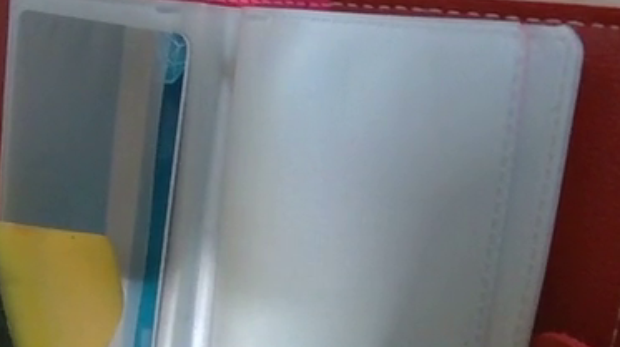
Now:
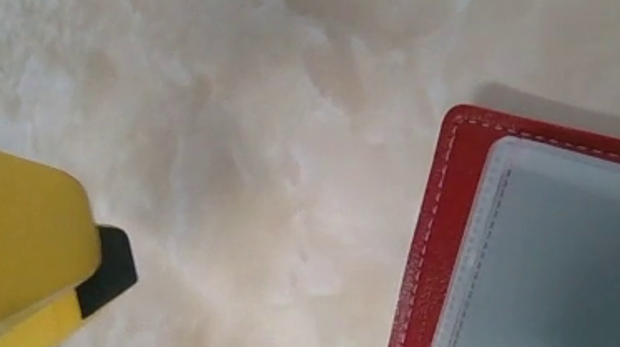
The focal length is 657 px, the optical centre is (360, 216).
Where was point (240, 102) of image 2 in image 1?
out of view
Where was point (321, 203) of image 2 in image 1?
out of view
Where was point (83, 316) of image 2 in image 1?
out of view
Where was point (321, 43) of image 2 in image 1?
out of view
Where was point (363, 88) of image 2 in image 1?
out of view
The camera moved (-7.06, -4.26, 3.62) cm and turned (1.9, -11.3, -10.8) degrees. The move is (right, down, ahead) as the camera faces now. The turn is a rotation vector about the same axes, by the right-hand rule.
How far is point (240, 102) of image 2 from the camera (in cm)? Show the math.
In image 1: out of view, so can't triangulate
Depth ≈ 20.5 cm
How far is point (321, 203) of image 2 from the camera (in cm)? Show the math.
In image 1: out of view, so can't triangulate
Depth ≈ 17.7 cm
